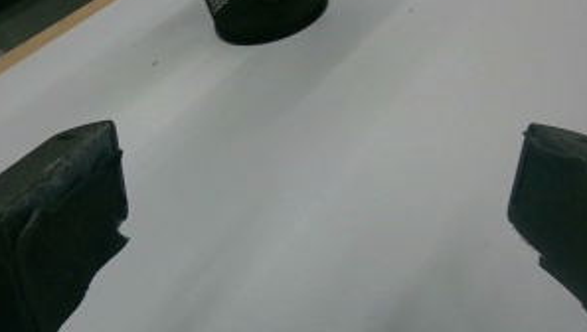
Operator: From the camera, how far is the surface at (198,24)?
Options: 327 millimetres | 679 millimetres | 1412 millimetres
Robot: 327 millimetres
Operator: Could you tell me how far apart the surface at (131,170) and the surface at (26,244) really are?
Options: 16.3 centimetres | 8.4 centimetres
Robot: 16.3 centimetres
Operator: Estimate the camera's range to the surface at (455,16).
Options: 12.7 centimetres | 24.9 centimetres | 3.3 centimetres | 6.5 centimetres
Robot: 24.9 centimetres
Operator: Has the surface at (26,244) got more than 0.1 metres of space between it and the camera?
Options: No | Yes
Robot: No
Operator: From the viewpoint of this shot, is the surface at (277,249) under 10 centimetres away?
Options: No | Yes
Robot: No
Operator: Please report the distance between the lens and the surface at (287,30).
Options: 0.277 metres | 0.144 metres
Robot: 0.277 metres
